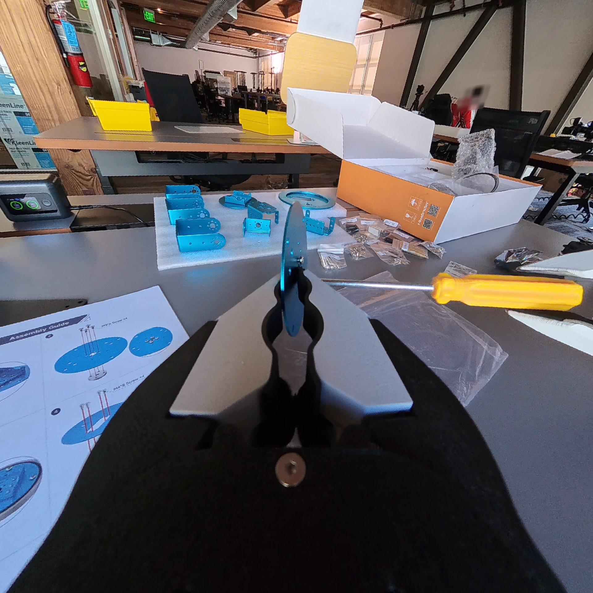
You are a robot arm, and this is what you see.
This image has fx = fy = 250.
Please tell me the depth of pixel (515, 260) as seen from the camera. Round it.
=> ~38 centimetres.
Depth of pixel (382, 128) from the viewer? Round it.
=> ~83 centimetres.
Distance of pixel (297, 206) from the lens? Round it.
=> ~14 centimetres.
Range to pixel (425, 224)? Round it.
=> ~45 centimetres.
What depth would a depth sensor at the camera report for pixel (328, 130)? Round it.
=> ~60 centimetres.
Depth ordering question: pixel (399, 116) in front of pixel (522, 43) relative to the camera?
=> Yes.
Could you tell me how far apart pixel (328, 130) and pixel (399, 116) really are? Round it.
=> ~33 centimetres.
